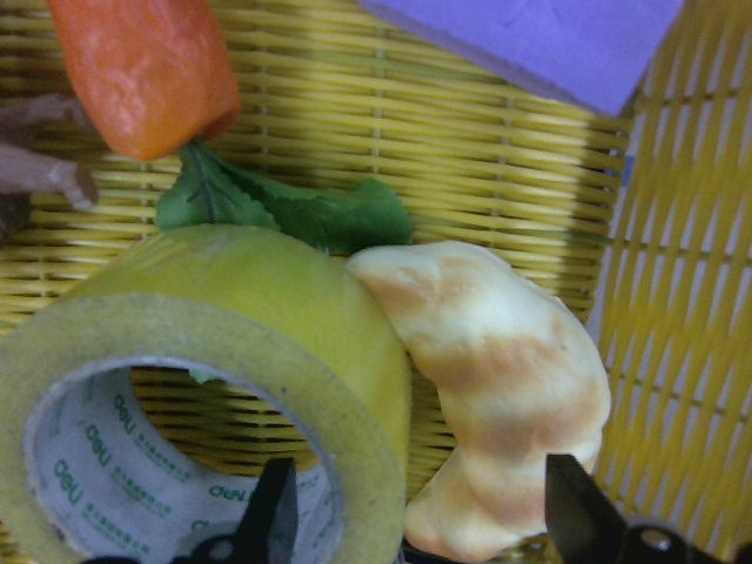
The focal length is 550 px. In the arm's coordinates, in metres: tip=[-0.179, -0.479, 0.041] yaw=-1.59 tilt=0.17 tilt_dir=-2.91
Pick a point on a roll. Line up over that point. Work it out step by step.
Roll: pixel (243, 306)
Spot straight below the gripper: (406, 413)
Offset right in the image ≈ -0.040 m
Offset up in the image ≈ 0.063 m
Image right, in the arm's axes = (cos(yaw), sin(yaw)) = (cos(-1.59), sin(-1.59)) = (-0.019, -1.000)
Image up, in the arm's axes = (-sin(yaw), cos(yaw)) = (1.000, -0.019)
Move = offset right × image right + offset up × image up = -0.040 × (-0.019, -1.000) + 0.063 × (1.000, -0.019) = (0.064, 0.039) m
Target = tip + move = (-0.179, -0.479) + (0.064, 0.039) = (-0.115, -0.440) m
Distance to move = √(0.064² + 0.039²) = 0.075 m
Lined up to begin with (within 0.02 m)? 0.075 ≥ 0.02, so no
